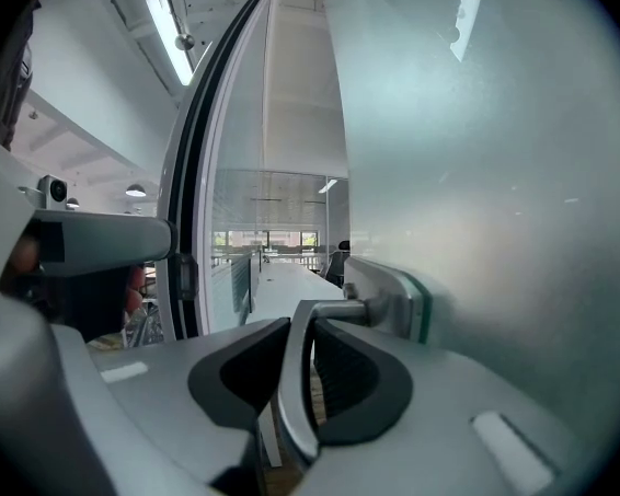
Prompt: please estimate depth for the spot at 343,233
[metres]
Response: Approximately 3.338 m.

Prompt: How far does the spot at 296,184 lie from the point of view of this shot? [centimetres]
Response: It's about 308.9 cm away.

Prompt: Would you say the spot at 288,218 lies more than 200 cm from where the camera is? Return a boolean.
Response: True

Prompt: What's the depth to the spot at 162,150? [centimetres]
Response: It's 223.0 cm away.

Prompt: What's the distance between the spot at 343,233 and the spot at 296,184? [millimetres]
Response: Looks like 1367 mm.

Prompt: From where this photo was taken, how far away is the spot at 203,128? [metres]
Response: Looks like 0.222 m.

